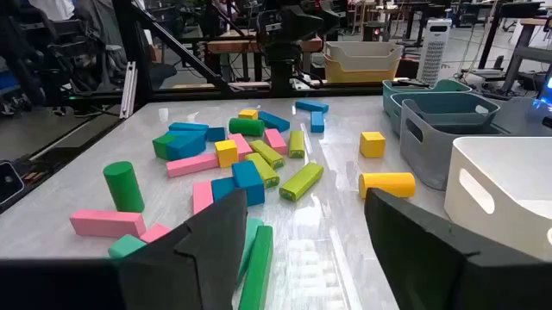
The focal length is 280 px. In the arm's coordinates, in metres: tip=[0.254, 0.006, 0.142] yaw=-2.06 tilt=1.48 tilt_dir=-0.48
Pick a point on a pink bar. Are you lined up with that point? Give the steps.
Pink bar: pixel (100, 223)
Spot straight below the gripper: below the image
Error right in the image ≈ -0.201 m
Error up in the image ≈ 0.145 m
Image right, in the arm's axes = (cos(yaw), sin(yaw)) = (cos(-2.06), sin(-2.06)) = (-0.470, -0.883)
Image up, in the arm's axes = (-sin(yaw), cos(yaw)) = (0.883, -0.470)
Move = error right * image right + error up * image up = -0.201 * (-0.470, -0.883) + 0.145 * (0.883, -0.470) = (0.223, 0.109) m
Goal = tip + move = (0.254, 0.006) + (0.223, 0.109) = (0.477, 0.115) m
Distance to move = sqrt(0.223^2 + 0.109^2) = 0.248 m
Lined up (within 0.02 m)? 0.248 >= 0.02, so no
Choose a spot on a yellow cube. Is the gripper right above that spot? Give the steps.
Yellow cube: pixel (225, 146)
Spot straight below the gripper: below the image
Error right in the image ≈ -0.090 m
Error up in the image ≈ 0.297 m
Image right, in the arm's axes = (cos(yaw), sin(yaw)) = (cos(-2.06), sin(-2.06)) = (-0.470, -0.883)
Image up, in the arm's axes = (-sin(yaw), cos(yaw)) = (0.883, -0.470)
Move = error right * image right + error up * image up = -0.090 * (-0.470, -0.883) + 0.297 * (0.883, -0.470) = (0.305, -0.060) m
Goal = tip + move = (0.254, 0.006) + (0.305, -0.060) = (0.559, -0.054) m
Distance to move = sqrt(0.305^2 + (-0.060)^2) = 0.311 m
Lined up (within 0.02 m)? 0.311 >= 0.02, so no
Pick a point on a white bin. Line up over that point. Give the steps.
White bin: pixel (498, 188)
Spot straight below the gripper: below the image
Error right in the image ≈ 0.172 m
Error up in the image ≈ 0.105 m
Image right, in the arm's axes = (cos(yaw), sin(yaw)) = (cos(-2.06), sin(-2.06)) = (-0.470, -0.883)
Image up, in the arm's axes = (-sin(yaw), cos(yaw)) = (0.883, -0.470)
Move = error right * image right + error up * image up = 0.172 * (-0.470, -0.883) + 0.105 * (0.883, -0.470) = (0.012, -0.201) m
Goal = tip + move = (0.254, 0.006) + (0.012, -0.201) = (0.266, -0.195) m
Distance to move = sqrt(0.012^2 + (-0.201)^2) = 0.201 m
Lined up to begin with (within 0.02 m)? 0.201 >= 0.02, so no
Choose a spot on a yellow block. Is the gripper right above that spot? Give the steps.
Yellow block: pixel (398, 183)
Spot straight below the gripper: below the image
Error right in the image ≈ 0.133 m
Error up in the image ≈ 0.199 m
Image right, in the arm's axes = (cos(yaw), sin(yaw)) = (cos(-2.06), sin(-2.06)) = (-0.470, -0.883)
Image up, in the arm's axes = (-sin(yaw), cos(yaw)) = (0.883, -0.470)
Move = error right * image right + error up * image up = 0.133 * (-0.470, -0.883) + 0.199 * (0.883, -0.470) = (0.113, -0.211) m
Goal = tip + move = (0.254, 0.006) + (0.113, -0.211) = (0.367, -0.205) m
Distance to move = sqrt(0.113^2 + (-0.211)^2) = 0.239 m
Lined up (within 0.02 m)? 0.239 >= 0.02, so no
